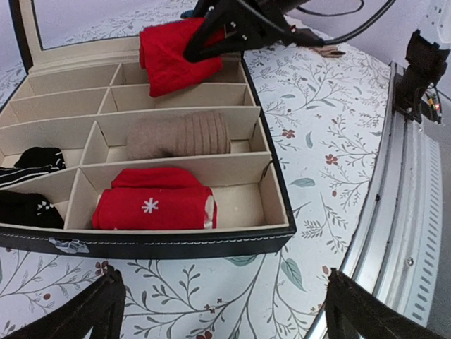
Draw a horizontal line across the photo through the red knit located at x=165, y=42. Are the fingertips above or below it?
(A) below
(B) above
(A)

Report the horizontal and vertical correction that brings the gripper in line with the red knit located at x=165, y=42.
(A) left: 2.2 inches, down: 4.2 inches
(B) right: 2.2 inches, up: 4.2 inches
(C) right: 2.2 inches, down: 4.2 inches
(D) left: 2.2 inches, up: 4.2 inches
(D)

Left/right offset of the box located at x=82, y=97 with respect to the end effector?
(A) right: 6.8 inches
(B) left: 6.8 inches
(B)

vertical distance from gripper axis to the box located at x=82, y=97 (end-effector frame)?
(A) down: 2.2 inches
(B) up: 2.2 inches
(B)

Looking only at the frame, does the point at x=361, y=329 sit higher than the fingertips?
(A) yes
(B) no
(B)

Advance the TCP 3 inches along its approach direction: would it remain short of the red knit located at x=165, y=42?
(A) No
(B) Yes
(B)

